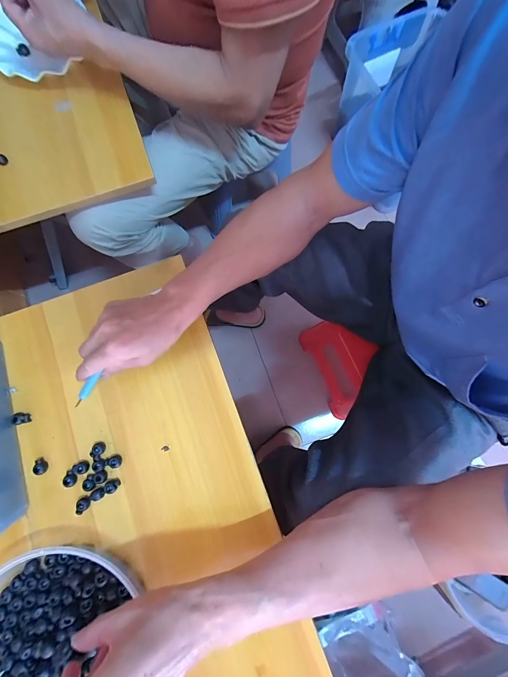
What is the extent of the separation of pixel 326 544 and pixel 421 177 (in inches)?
14.96

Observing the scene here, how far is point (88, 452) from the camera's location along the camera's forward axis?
14.11 inches

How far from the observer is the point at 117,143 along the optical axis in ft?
1.629

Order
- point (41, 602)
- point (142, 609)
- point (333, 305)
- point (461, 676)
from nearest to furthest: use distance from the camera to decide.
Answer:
point (142, 609)
point (41, 602)
point (333, 305)
point (461, 676)

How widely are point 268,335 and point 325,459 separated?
780mm

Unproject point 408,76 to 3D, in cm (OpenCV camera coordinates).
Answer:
(13.2, -22.4, 22.9)

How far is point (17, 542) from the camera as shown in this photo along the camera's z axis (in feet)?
1.107

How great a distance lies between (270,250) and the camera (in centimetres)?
35.7

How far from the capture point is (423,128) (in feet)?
0.750

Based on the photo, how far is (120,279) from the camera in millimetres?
405

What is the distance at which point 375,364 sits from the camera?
1.683 feet

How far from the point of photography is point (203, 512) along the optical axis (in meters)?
0.340

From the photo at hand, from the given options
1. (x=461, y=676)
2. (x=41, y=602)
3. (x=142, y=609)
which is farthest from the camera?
(x=461, y=676)

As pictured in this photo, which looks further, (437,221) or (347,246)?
(347,246)

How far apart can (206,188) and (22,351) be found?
0.454 m

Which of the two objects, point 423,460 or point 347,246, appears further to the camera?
point 347,246

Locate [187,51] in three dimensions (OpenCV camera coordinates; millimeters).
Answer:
(-94, -407, 379)

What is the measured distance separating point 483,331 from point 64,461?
0.516 m

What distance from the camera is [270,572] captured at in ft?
0.859

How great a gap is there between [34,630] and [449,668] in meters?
0.989

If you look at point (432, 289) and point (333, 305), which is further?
point (333, 305)

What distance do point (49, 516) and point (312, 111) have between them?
142.2 centimetres

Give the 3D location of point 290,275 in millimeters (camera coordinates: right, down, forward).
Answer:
(62, -106, 451)
